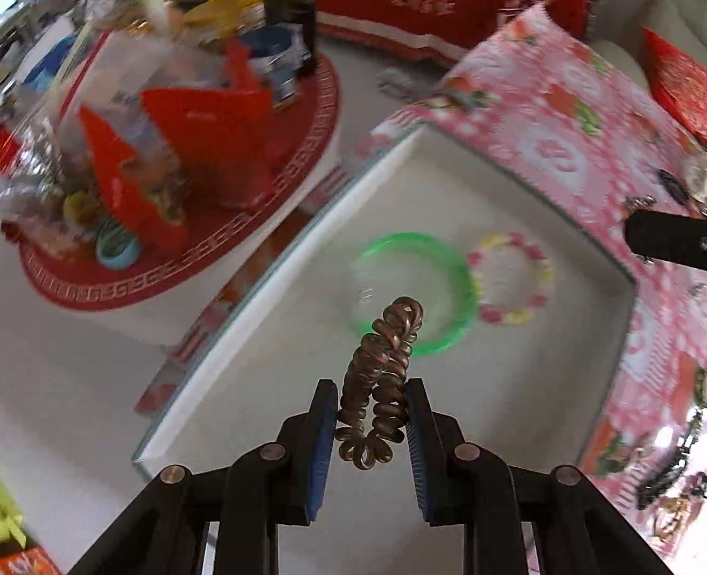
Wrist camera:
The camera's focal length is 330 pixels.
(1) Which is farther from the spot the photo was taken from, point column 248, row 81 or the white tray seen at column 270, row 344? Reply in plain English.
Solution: Between point column 248, row 81 and the white tray seen at column 270, row 344, the object deeper in the scene is point column 248, row 81.
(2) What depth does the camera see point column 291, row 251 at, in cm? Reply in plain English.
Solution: Point column 291, row 251 appears at a camera distance of 18 centimeters.
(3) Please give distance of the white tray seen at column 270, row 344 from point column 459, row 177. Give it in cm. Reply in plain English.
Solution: Straight-line distance, the white tray seen at column 270, row 344 to point column 459, row 177: 18 centimeters.
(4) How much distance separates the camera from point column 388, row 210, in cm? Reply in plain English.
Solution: Seen from the camera, point column 388, row 210 lies at a depth of 23 centimeters.
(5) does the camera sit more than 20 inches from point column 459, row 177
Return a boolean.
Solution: false
